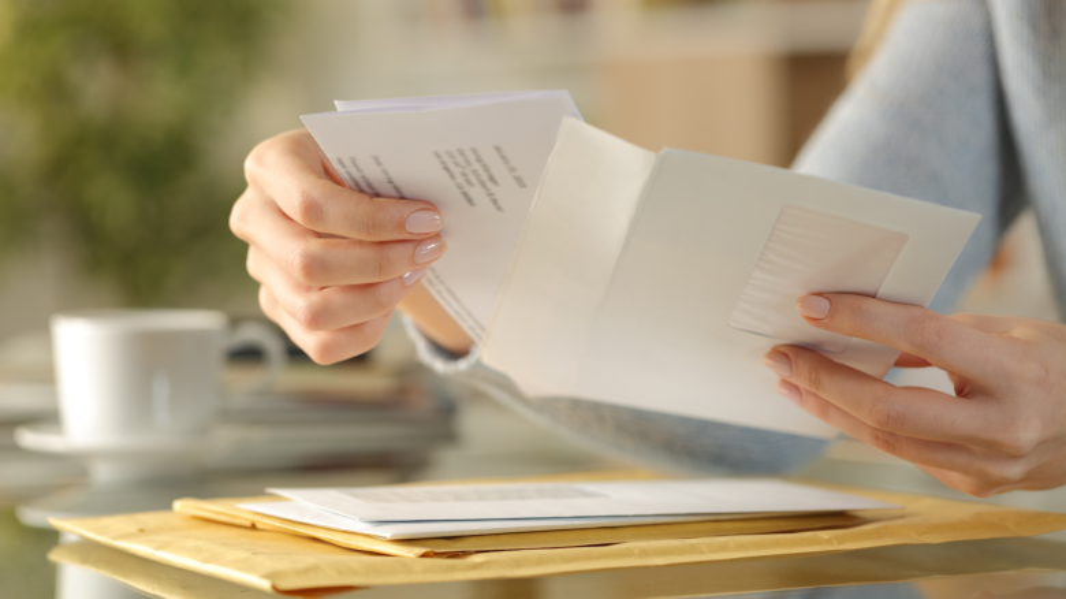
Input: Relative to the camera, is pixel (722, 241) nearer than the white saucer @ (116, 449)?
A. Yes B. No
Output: A.
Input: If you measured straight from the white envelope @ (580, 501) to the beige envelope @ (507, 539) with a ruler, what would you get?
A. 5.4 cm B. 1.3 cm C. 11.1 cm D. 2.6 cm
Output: A.
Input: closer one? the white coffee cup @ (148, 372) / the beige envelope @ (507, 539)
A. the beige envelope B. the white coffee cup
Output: A.
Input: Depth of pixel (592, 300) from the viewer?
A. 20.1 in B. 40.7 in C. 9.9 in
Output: A.
